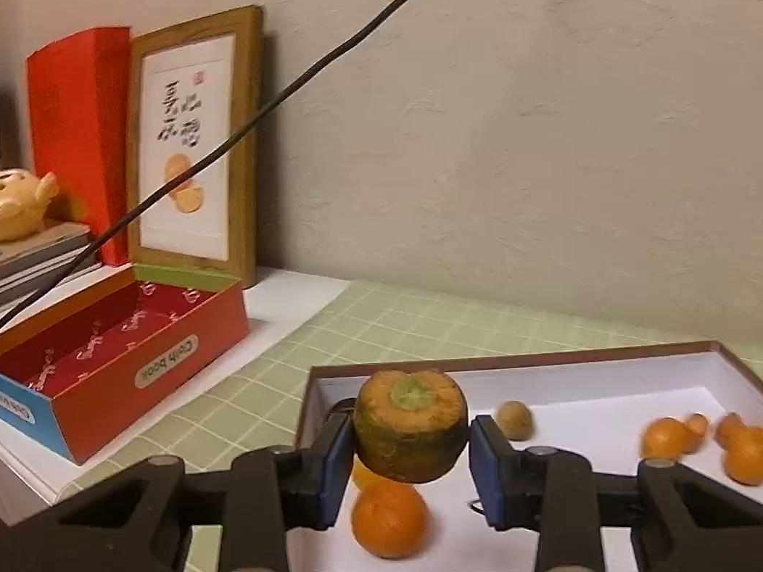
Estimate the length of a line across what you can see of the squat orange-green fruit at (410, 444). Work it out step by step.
Actual span ≈ 3.2 cm
Opposite edges: (410, 372), (410, 484)
Span in pixels = 484 - 372 = 112 px
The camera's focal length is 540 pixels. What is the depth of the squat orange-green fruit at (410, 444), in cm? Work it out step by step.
Distance = focal length × actual span / span in pixels = 540 × 3.2 / 112 = 15.4 cm
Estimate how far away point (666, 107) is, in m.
0.453
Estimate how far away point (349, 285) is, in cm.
63.5
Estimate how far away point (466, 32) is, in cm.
50.7
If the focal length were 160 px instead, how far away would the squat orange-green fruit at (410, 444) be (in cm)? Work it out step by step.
Distance = focal length × actual span / span in pixels = 160 × 3.2 / 112 = 4.6 cm
